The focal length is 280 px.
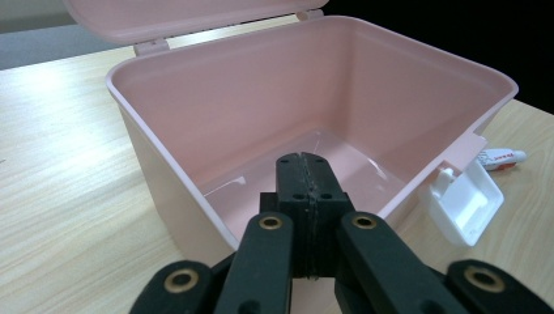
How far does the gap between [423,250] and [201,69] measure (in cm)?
22.7

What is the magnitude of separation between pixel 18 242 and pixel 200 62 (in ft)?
0.625

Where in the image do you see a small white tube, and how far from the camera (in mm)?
[501, 158], 306 mm

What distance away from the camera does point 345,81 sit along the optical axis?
293mm

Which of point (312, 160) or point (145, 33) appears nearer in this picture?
point (312, 160)

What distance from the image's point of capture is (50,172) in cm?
26.1

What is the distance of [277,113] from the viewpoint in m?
0.279

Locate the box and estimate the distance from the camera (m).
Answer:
[294,98], 0.285 m

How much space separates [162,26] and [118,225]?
156mm

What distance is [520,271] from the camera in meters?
0.228

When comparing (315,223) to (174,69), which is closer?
(315,223)

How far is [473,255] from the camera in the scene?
0.236 metres

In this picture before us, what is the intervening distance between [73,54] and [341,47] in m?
2.008

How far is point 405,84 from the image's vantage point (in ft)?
0.806

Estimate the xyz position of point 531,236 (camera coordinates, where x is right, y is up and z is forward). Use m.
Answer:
(0.231, -0.072, 0.256)

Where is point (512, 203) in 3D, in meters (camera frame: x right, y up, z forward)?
(0.238, -0.047, 0.284)

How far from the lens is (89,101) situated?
34.6cm

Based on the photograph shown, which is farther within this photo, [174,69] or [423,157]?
[423,157]

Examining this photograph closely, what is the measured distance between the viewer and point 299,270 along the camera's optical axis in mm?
80
